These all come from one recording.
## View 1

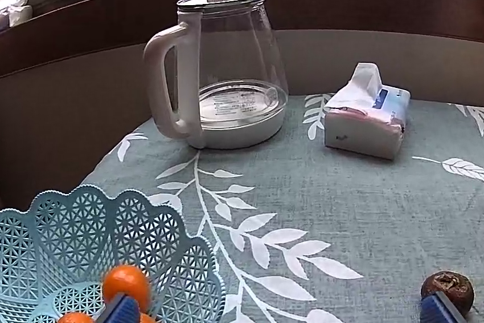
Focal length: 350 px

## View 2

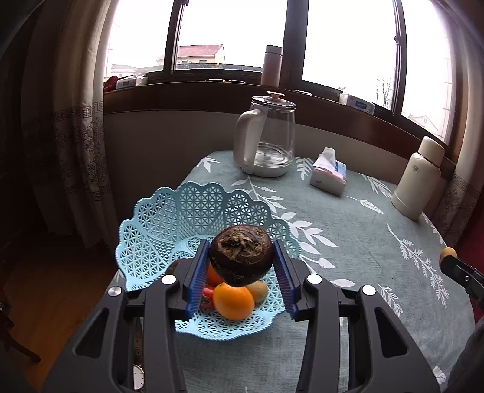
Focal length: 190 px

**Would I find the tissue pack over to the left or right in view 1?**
Right.

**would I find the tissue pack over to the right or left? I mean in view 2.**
Right.

